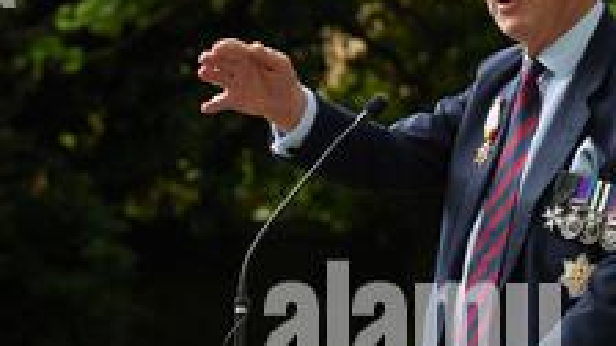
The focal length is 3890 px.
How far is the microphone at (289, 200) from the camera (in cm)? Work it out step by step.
Edges: (381, 97), (233, 326)
True size across the line of sight ~ 43.9 cm
Size in the image = sqrt((381 - 233)**2 + (326 - 97)**2) = 273 px
Depth = focal length * true size / size in the image = 3890 * 43.9 / 273 = 625.5 cm
